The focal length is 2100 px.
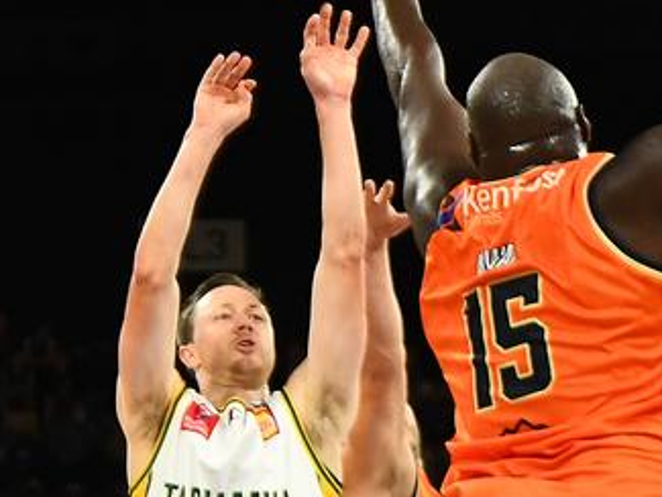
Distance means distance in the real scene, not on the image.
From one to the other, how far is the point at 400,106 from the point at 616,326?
1096 mm

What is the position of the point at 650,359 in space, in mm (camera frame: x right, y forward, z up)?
(663, 4331, -230)

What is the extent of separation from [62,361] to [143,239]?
15620 millimetres

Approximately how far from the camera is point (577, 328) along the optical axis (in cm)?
434

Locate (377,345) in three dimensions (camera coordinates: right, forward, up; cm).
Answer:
(13, 602, -28)

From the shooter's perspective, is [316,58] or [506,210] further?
[316,58]

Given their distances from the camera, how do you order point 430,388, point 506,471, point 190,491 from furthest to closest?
point 430,388
point 190,491
point 506,471

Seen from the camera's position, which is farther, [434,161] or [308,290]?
[308,290]

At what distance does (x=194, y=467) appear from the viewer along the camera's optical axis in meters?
5.48

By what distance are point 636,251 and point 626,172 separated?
16 centimetres

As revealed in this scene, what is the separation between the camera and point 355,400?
5.65 meters

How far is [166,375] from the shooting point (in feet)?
18.3

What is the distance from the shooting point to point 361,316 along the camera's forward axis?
18.4ft

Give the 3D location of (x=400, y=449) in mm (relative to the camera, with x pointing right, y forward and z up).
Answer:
(201, 6060, -581)

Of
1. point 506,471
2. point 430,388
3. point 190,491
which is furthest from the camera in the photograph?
point 430,388

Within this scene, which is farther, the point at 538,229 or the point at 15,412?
the point at 15,412

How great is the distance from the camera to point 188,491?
215 inches

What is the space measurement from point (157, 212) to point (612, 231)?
158cm

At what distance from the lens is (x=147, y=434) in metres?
5.59

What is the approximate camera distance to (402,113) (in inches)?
206

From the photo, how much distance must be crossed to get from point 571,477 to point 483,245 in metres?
0.56

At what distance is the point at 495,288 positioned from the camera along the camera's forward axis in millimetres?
4469

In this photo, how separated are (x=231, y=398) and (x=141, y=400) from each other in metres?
0.26
